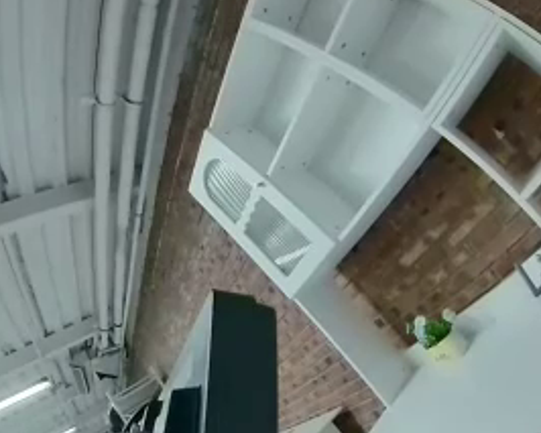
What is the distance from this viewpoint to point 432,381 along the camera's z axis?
0.843 metres

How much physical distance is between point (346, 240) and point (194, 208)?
1138 millimetres

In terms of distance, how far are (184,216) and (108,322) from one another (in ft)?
5.517

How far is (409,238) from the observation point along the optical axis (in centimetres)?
110.1

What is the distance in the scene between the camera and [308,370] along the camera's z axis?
1.547 m

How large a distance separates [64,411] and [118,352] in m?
1.956

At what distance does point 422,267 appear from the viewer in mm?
1085

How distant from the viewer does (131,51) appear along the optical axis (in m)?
1.492

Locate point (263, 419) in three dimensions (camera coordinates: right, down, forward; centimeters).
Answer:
(0.0, 5.9, 7.8)

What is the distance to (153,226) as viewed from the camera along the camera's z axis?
2283 millimetres

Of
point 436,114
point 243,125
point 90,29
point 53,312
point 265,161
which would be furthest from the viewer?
point 53,312

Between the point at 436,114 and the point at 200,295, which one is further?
the point at 200,295

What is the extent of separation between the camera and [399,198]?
1.098 m

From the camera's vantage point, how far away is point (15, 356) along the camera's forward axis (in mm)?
2340

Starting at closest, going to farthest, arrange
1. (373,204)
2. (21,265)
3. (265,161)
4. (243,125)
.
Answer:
(373,204)
(265,161)
(243,125)
(21,265)

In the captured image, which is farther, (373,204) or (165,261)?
(165,261)

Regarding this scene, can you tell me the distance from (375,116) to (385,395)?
0.917m

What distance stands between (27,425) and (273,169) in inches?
221.43

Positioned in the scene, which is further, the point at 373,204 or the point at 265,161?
the point at 265,161

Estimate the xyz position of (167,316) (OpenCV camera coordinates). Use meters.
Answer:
(-0.910, 0.883, 2.533)

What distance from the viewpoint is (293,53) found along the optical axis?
1.132 meters

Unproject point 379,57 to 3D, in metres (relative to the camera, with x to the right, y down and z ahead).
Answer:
(0.351, -0.504, 0.965)

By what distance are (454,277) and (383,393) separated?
464mm
